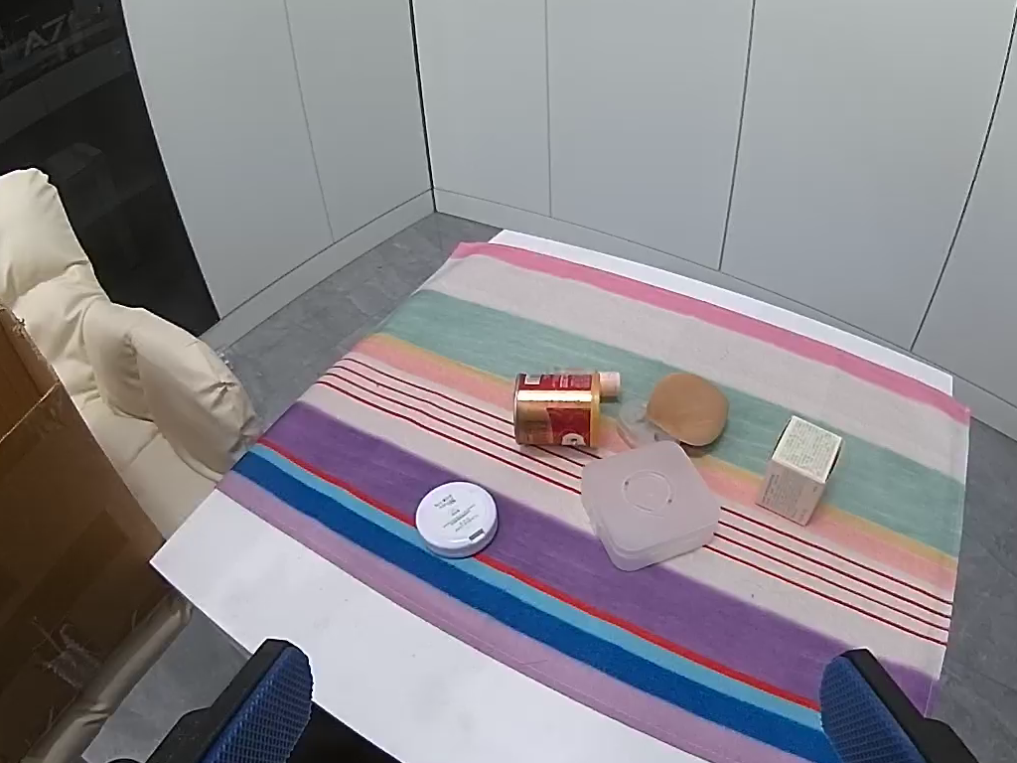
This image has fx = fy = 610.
### Bucketing x into two bins where bin 0 is the left half, which does the box located at [804, 454] fall in, column 0 or column 1? Return JSON.
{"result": "column 1"}

### Photographed from the same distance, which would take up fewer pixels in the image, the box located at [804, 454] or the striped cloth located at [710, 647]? Return JSON.
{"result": "the box"}

### Viewed in portrait after a clockwise quarter-turn, does the box located at [804, 454] lie toward the top or bottom? Return JSON.
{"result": "bottom"}

### Suppose someone pokes the striped cloth located at [710, 647] so it slides right in the picture; does it go toward the centre or away from the centre of the frame? Return JSON.
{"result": "away from the centre"}

### Which word should not go in the gap of 'in real life, the striped cloth located at [710, 647] is ___ than the box located at [804, 454]', smaller or bigger? Return JSON.
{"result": "smaller"}

